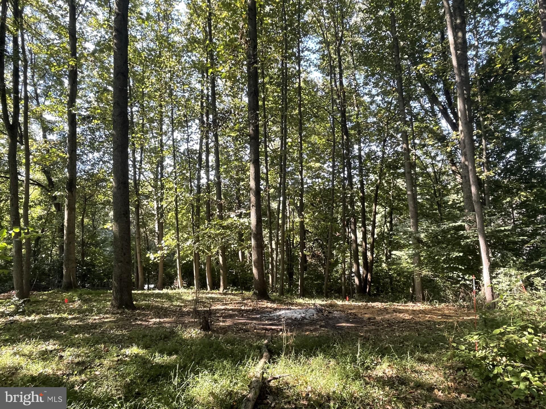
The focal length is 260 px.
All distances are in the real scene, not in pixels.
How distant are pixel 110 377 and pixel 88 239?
19.6 m

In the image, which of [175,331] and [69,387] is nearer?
[69,387]

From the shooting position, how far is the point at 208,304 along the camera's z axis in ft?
25.5

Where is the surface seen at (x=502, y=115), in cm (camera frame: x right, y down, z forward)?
(978, -379, 1124)

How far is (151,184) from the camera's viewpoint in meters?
13.3

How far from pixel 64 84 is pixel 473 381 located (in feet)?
56.4

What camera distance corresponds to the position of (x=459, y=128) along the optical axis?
902 cm

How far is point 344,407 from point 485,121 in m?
10.6

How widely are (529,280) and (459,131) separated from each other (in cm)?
468

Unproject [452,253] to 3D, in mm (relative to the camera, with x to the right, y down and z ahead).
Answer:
(5378, 1458, 7902)

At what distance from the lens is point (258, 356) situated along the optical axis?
396 cm

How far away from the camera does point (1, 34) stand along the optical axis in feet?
23.5

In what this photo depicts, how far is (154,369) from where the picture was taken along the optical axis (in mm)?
3568

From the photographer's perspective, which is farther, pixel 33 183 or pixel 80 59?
pixel 33 183

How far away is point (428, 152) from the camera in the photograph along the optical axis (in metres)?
13.4

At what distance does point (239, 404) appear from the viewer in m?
2.93

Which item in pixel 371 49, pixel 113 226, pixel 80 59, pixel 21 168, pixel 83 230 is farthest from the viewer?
pixel 83 230

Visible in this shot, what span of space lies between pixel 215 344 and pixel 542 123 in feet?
45.1

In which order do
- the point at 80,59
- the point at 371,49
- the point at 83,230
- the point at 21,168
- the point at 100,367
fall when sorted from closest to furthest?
the point at 100,367 < the point at 80,59 < the point at 371,49 < the point at 21,168 < the point at 83,230

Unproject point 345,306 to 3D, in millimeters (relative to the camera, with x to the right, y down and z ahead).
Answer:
(2320, 3246, 8438)

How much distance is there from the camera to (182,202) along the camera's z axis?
12.9m

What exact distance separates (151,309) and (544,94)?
15515mm

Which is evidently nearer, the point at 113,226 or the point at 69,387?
the point at 69,387
